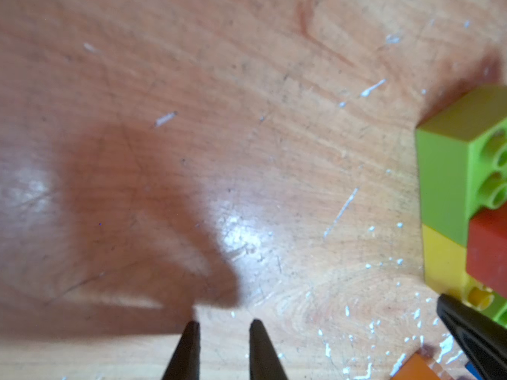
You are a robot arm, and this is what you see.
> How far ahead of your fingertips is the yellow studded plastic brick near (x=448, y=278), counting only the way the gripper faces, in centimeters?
~3.2 cm
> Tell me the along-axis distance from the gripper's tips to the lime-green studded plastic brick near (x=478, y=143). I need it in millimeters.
~17 mm
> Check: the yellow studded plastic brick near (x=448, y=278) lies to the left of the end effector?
No
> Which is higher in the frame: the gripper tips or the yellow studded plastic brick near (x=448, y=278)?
The yellow studded plastic brick near (x=448, y=278)
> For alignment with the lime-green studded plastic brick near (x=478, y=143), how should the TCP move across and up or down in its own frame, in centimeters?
8.2 cm to the right, 6.4 cm up
